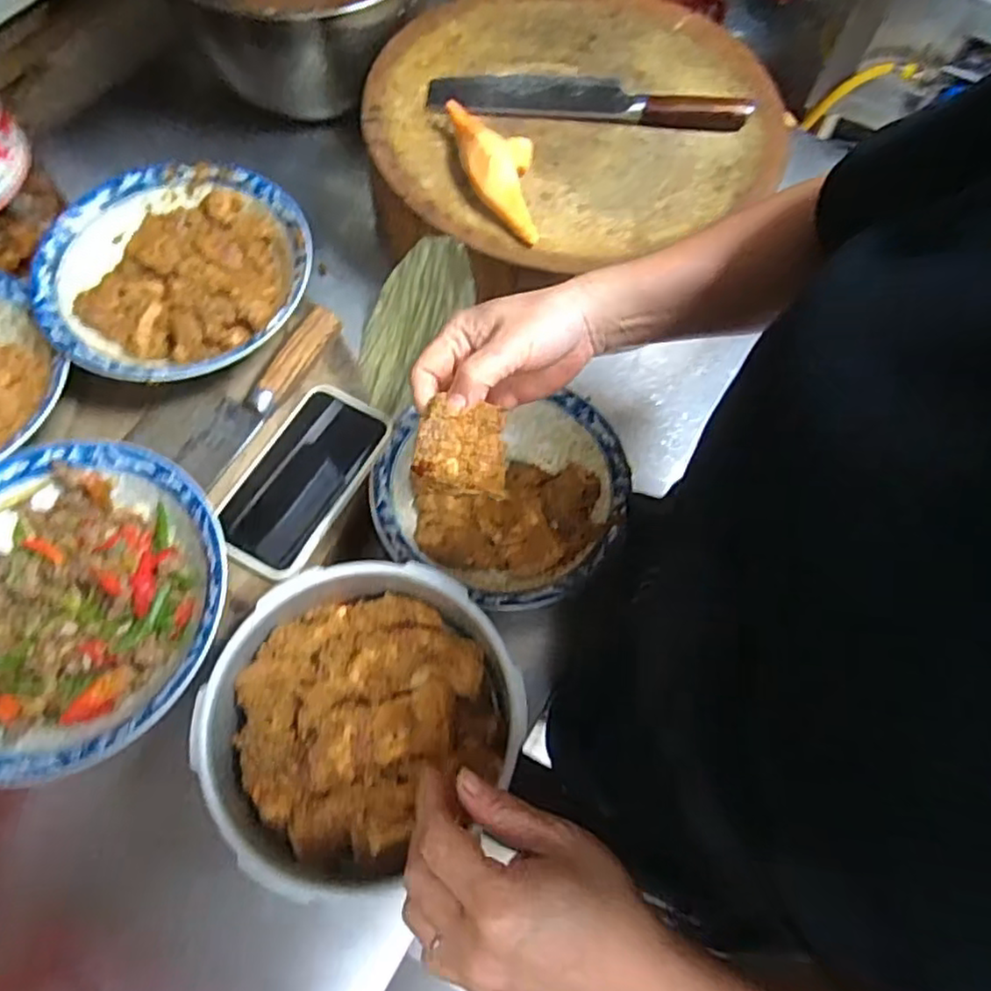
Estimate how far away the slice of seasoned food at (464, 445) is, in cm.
39.8
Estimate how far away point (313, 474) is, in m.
0.516
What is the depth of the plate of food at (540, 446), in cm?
56.8
